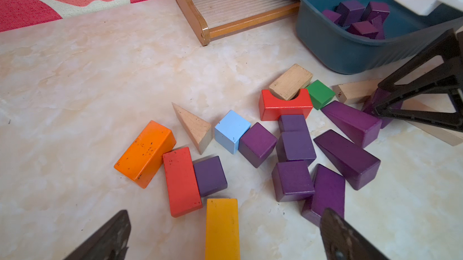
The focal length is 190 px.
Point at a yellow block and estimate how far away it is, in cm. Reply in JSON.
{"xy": [223, 255], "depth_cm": 15.4}
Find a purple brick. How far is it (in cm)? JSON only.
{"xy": [357, 165], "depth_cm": 19.1}
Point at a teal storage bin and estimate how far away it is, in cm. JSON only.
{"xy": [350, 53], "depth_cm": 25.1}
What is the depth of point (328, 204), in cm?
17.1
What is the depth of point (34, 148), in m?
0.230
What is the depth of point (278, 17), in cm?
35.4
